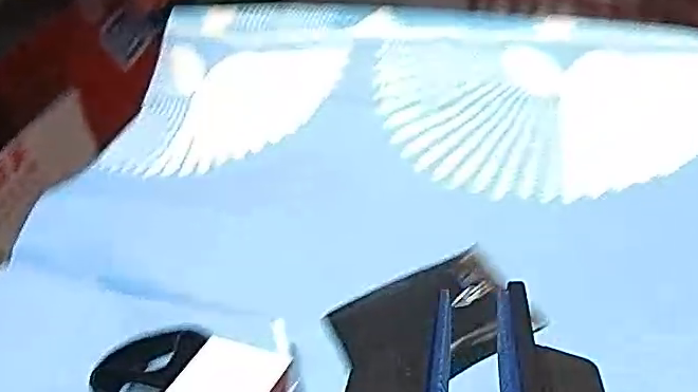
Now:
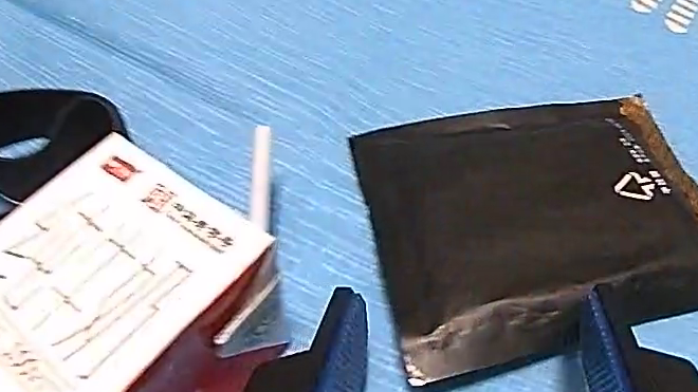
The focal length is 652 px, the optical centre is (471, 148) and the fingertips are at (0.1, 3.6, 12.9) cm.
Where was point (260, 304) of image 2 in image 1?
[294, 391]
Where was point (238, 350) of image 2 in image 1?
out of view
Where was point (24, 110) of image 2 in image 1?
[153, 344]
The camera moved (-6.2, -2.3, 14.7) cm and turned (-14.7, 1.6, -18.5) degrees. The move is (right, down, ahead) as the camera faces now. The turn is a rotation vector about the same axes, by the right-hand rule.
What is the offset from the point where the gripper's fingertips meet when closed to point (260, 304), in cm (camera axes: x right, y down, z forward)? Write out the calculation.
Match in image 1: (294, 391)
Lens distortion: too large to triangulate
Depth ≈ 11.5 cm
Right of the camera ≈ -3.9 cm
Down from the camera ≈ 2.9 cm
From the fingertips = (right, down, depth) − fingertips = (-3.9, 2.9, 11.5) − (0.1, 3.6, 12.9) = (-4.0, -0.7, -1.4) cm
Between the fingers? maybe
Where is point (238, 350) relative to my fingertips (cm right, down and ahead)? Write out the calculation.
Match in image 1: out of view, so can't triangulate
Depth ≈ 11.4 cm
Right of the camera ≈ -4.4 cm
Down from the camera ≈ 3.8 cm
From the fingertips = (right, down, depth) − fingertips = (-4.4, 3.8, 11.4) − (0.1, 3.6, 12.9) = (-4.5, 0.2, -1.5) cm
Between the fingers? maybe
